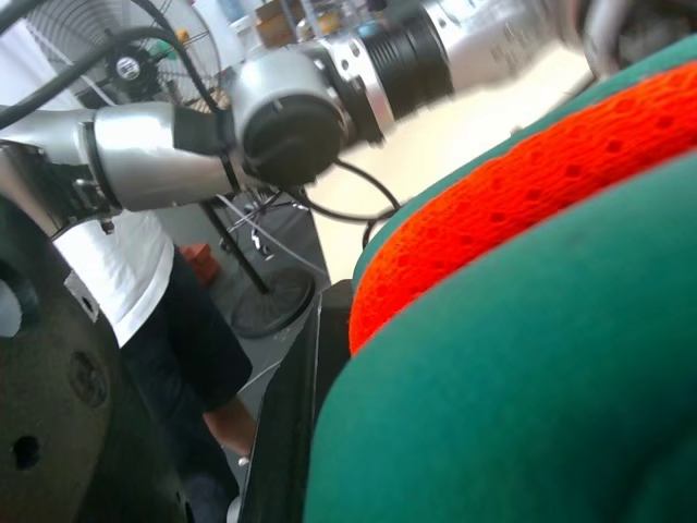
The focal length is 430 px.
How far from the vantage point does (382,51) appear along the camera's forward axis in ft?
0.805

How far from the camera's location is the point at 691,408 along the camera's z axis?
45 mm

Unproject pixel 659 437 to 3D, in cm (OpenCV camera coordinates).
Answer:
(3.5, 1.9, 4.7)

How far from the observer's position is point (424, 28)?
0.241 meters

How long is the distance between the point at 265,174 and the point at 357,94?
2.89 inches

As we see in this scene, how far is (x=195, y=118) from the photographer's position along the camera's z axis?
0.260 metres

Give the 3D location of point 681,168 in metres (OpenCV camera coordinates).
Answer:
(0.039, -0.011, 0.049)

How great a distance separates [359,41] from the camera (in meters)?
0.248

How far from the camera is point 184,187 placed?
0.267 meters

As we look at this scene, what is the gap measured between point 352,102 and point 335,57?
0.027m

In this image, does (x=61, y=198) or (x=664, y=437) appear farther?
(x=61, y=198)

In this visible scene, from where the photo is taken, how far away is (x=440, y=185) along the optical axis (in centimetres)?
6.7

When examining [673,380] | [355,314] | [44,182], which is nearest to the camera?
[673,380]

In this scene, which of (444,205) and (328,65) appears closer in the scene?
(444,205)

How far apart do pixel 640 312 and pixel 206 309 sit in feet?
2.835

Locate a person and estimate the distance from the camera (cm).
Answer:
(154, 295), 68.5 cm

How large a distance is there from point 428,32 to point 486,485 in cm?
25.0

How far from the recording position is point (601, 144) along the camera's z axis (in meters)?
0.055
